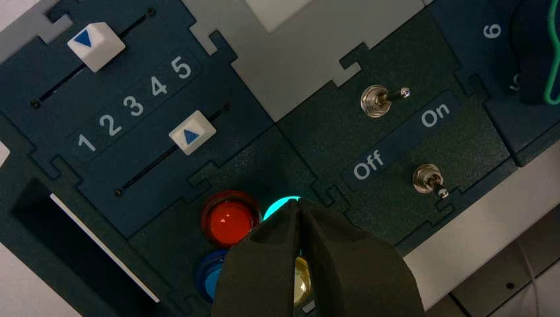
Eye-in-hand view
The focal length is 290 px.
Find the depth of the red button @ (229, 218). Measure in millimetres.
Approximately 145 millimeters.
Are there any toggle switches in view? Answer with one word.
Yes
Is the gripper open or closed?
The gripper looks closed, with its two dark fingers together.
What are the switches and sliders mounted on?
They are mounted on a dark panel made of interlocking, puzzle-like pieces.
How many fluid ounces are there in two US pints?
32 fluid ounces
